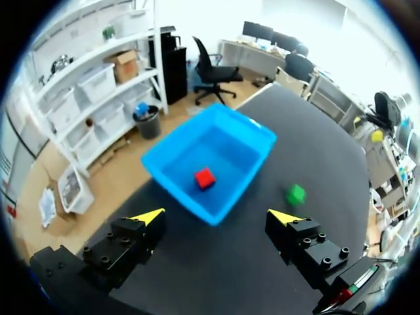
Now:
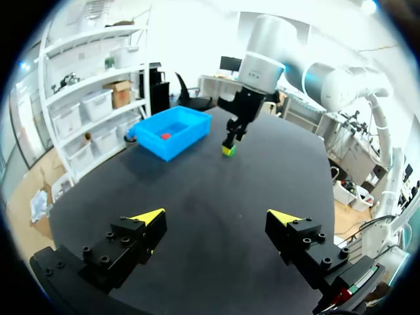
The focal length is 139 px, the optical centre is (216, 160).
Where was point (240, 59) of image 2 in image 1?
[265, 26]
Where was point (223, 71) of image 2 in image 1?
[246, 37]
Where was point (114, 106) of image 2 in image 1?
[118, 82]
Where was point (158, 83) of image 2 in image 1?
[172, 49]
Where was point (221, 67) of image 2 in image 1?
[244, 33]
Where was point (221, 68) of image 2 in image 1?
[244, 34]
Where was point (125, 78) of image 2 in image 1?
[130, 46]
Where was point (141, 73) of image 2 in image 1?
[150, 40]
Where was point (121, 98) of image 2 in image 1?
[127, 71]
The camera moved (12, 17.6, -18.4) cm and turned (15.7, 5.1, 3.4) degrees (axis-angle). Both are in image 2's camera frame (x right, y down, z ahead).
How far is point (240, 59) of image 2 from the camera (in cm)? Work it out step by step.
Match in image 1: (265, 26)
Lens distortion: too large to triangulate
Depth ≈ 249.4 cm
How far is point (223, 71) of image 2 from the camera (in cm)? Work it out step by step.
Match in image 1: (246, 37)
Lens distortion: too large to triangulate
Depth ≈ 291.7 cm
